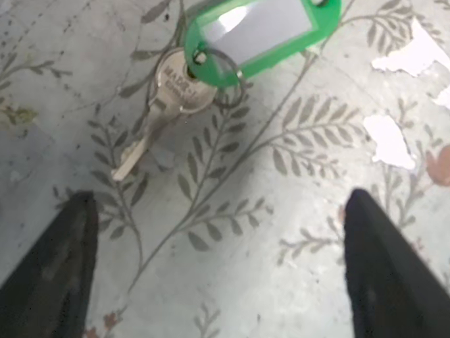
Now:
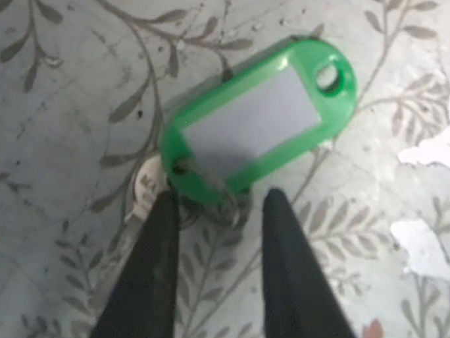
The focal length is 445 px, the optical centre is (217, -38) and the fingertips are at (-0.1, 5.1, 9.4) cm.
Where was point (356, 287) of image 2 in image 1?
[335, 171]
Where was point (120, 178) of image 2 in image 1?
[147, 70]
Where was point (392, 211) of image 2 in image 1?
[365, 108]
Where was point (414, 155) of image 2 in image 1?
[384, 63]
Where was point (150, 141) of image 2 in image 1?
[174, 39]
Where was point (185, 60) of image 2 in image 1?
out of view
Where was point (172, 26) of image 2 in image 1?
out of view
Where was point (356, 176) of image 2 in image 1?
[338, 77]
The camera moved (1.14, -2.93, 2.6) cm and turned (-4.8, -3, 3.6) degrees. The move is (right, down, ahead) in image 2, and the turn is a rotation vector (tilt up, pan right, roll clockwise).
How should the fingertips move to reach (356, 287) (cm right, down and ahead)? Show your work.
Match in image 1: (335, 171)
Lens distortion: small
Without the rotation = (335, 171) rotated by (4.8, 3, -3.6) degrees = (367, 122)
Parallax in y = 122 - 287 = -165 px
Pixels from centre = 122 - (-38) = 160 px
Depth = (focal length × move down - pixels from centre × move ahead) / parallax = (445 × (-2.93) - 160 × 2.6) / (-165) = (-1303.85 - 416) / (-165) = -1719.85 / (-165) = 10.4 cm
Right of the camera ≈ 3.3 cm
Down from the camera ≈ 7.1 cm
Offset = (right, down, depth) - fingertips = (3.3, 7.1, 10.4) - (-0.1, 5.1, 9.4) = (3.4, 2.0, 1.0) cm
If I closed now, would that point be between the fingertips? no
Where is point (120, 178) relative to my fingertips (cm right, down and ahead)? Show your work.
Match in image 1: (147, 70)
Lens distortion: small
Without the rotation = (147, 70) rotated by (4.8, 3, -3.6) degrees = (177, 34)
Parallax in y = 34 - 178 = -144 px
Pixels from centre = 34 - (-38) = 72 px
Depth = (focal length × move down - pixels from centre × move ahead) / parallax = (445 × (-2.93) - 72 × 2.6) / (-144) = (-1303.85 - 187.2) / (-144) = -1491.05 / (-144) = 10.4 cm
Right of the camera ≈ -2.2 cm
Down from the camera ≈ 4.7 cm
Offset = (right, down, depth) - fingertips = (-2.2, 4.7, 10.4) - (-0.1, 5.1, 9.4) = (-2.1, -0.4, 1.0) cm
If I closed now, would that point be between the fingertips? maybe
